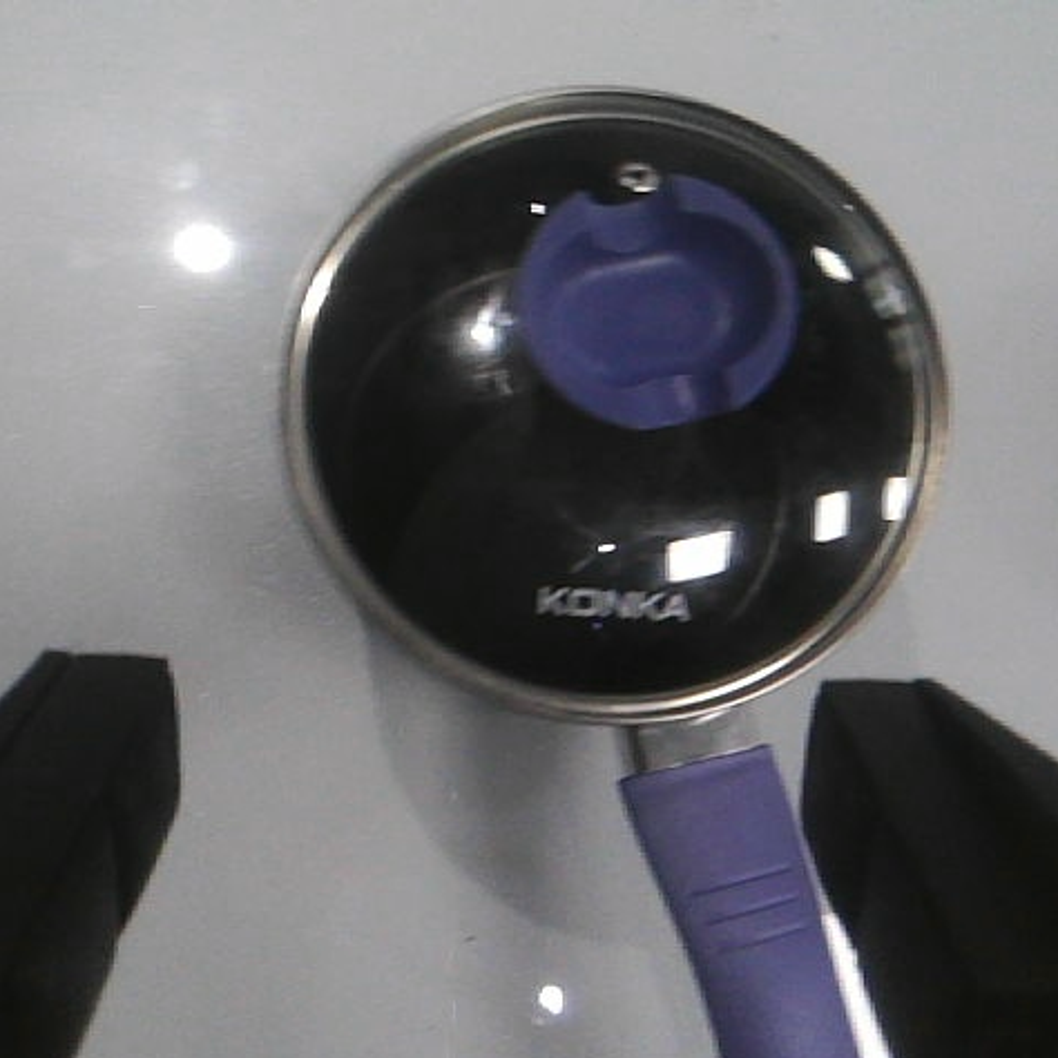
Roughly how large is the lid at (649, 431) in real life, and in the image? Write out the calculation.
Real size ≈ 16.6 cm
Edges: (372, 194), (860, 612)
Apparent size = √((860 - 372)² + (612 - 194)²) = 643 px
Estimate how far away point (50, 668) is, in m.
0.10
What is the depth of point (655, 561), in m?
0.26
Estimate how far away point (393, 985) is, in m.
0.32
